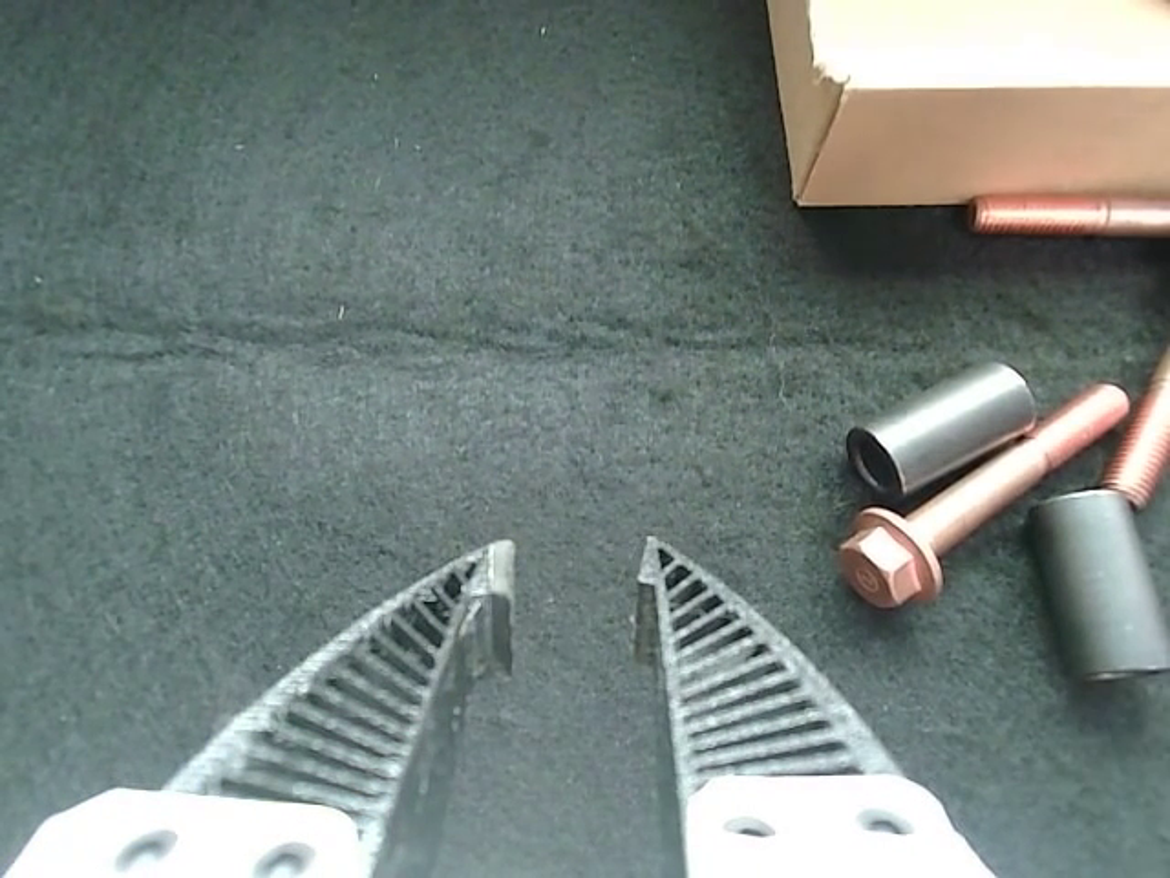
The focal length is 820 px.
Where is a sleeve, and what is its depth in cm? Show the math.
Location: (940, 425)
Opposite edges: (923, 393), (961, 467)
Size in the image = √((961 - 923)² + (467 - 393)²) = 83 px
Physical size ≈ 1.5 cm
Depth = focal length · physical size / size in the image = 820 · 1.5 / 83 = 14.8 cm
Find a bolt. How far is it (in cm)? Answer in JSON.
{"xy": [986, 498], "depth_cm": 15.6}
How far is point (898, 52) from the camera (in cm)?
21.1
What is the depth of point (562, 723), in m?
0.150
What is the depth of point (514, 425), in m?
0.172
